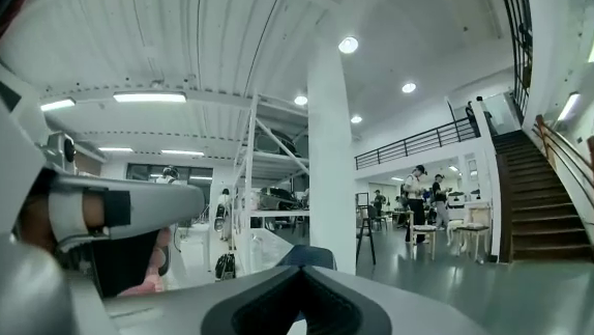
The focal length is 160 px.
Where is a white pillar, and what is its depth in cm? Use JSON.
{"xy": [329, 134], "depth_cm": 110.2}
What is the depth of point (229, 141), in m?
4.233
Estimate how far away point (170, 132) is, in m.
3.375
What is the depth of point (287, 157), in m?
1.243
